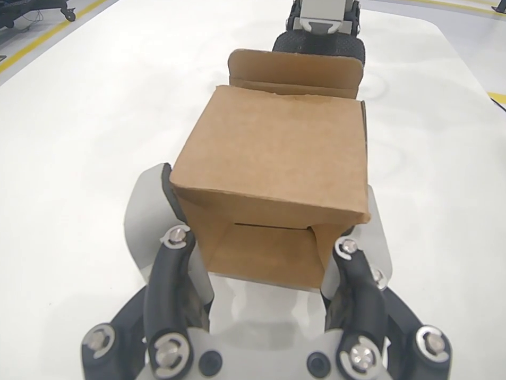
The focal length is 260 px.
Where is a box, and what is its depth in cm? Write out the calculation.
Location: (268, 177)
Edges: (176, 161), (367, 176)
Size in the image = √((367 - 176)² + (176 - 161)²) = 192 px
True size ≈ 8.2 cm
Depth = focal length · true size / size in the image = 260 · 8.2 / 192 = 11.1 cm
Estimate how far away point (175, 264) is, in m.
0.081
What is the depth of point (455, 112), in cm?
29.0
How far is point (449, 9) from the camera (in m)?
2.221
